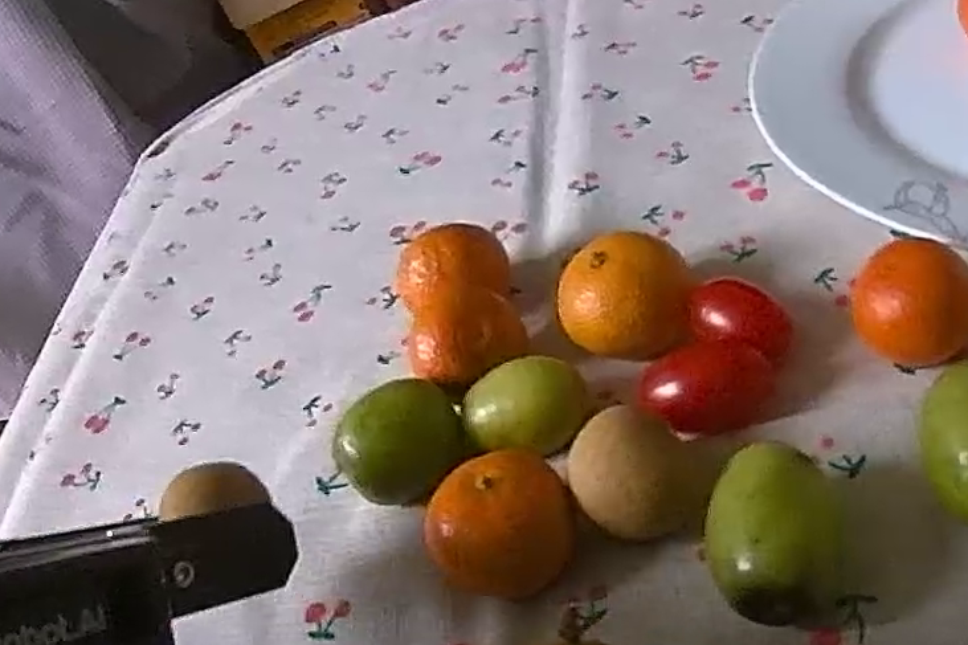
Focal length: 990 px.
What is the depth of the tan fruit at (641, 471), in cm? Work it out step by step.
True size ≈ 2.6 cm
Edge pixels: (611, 538), (664, 423)
Size in the image = √((664 − 611)² + (538 − 423)²) = 127 px
Depth = focal length × true size ÷ size in the image = 990 × 2.6 ÷ 127 = 20.3 cm
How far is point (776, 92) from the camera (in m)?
0.280
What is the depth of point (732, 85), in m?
0.318
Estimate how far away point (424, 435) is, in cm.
23.2
